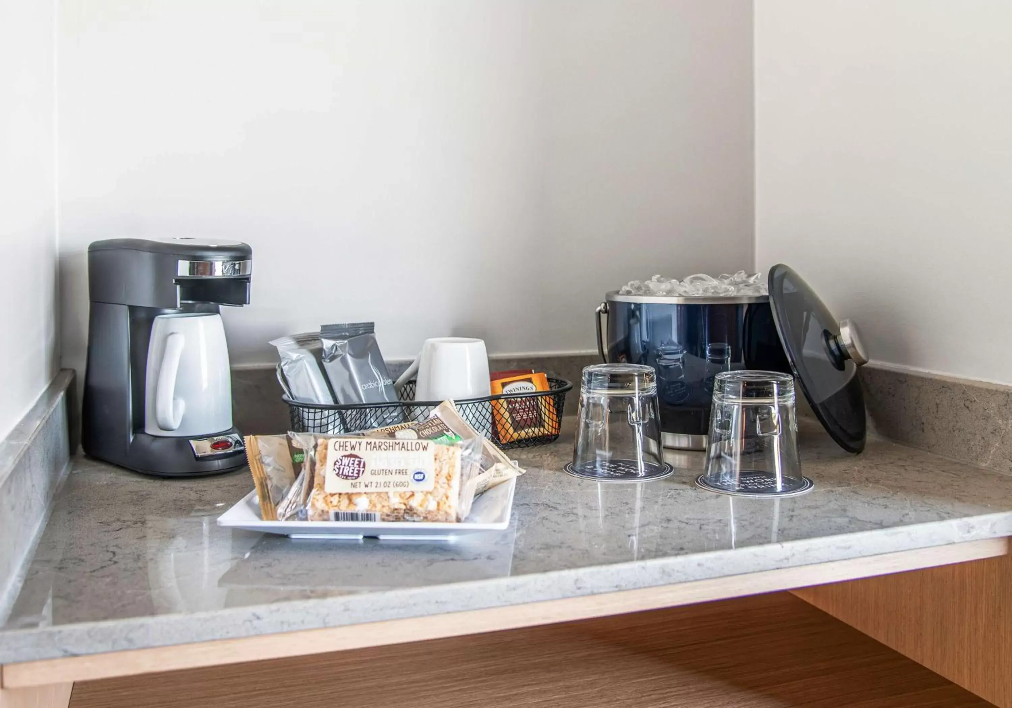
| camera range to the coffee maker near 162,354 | 0.96 m |
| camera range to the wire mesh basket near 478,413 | 1.02 m |
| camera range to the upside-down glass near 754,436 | 0.90 m |
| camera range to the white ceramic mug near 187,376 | 0.97 m |
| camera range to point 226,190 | 1.09 m |
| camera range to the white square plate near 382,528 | 0.78 m |
